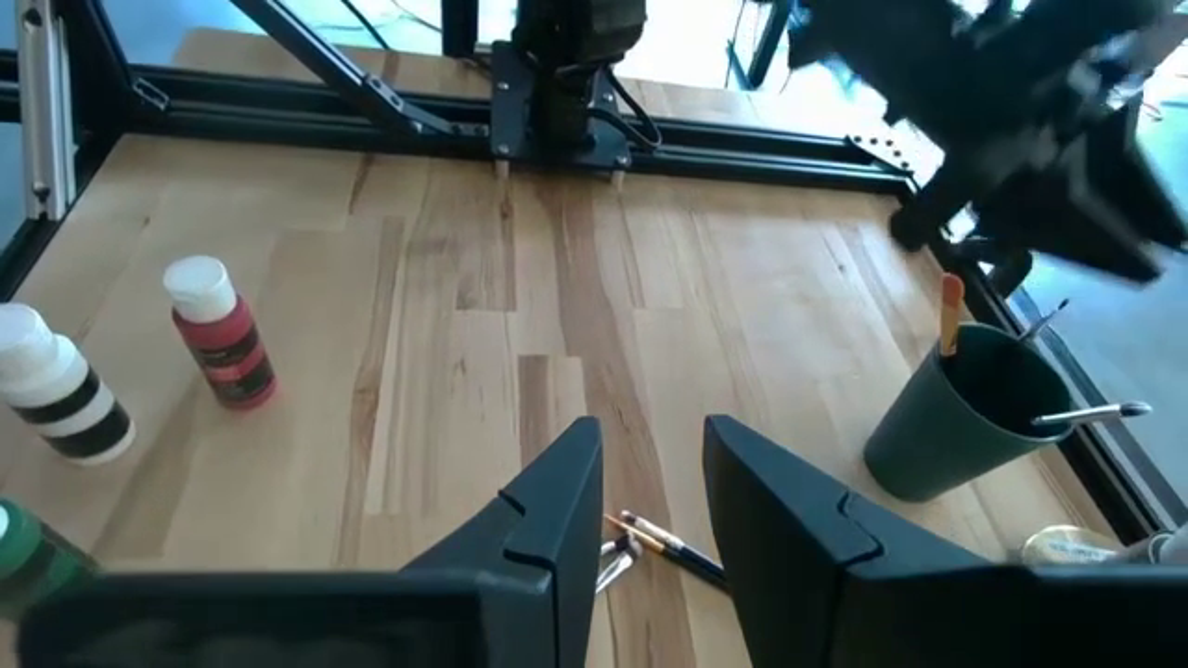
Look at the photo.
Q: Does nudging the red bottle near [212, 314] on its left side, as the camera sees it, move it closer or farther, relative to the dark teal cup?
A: closer
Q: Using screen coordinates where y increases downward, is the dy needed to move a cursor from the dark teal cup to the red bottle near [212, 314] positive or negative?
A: negative
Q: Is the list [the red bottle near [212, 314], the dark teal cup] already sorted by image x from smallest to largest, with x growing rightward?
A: yes
